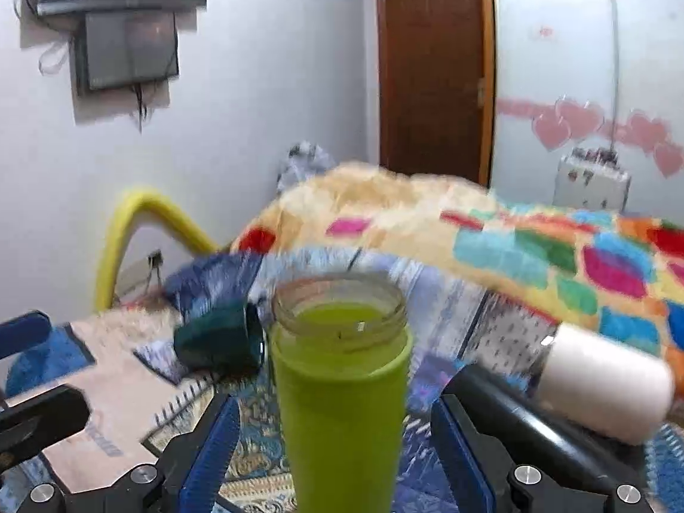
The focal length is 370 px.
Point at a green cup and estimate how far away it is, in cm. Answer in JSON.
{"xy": [342, 343], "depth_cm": 13.3}
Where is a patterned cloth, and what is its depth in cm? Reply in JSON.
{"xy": [471, 235], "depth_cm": 64.7}
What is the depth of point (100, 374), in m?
0.364
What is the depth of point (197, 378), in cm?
37.2
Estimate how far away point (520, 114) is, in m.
1.629
